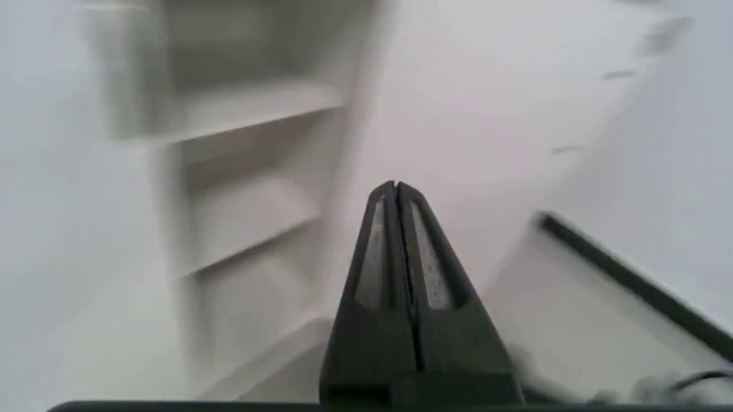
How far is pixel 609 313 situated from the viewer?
91.0 centimetres
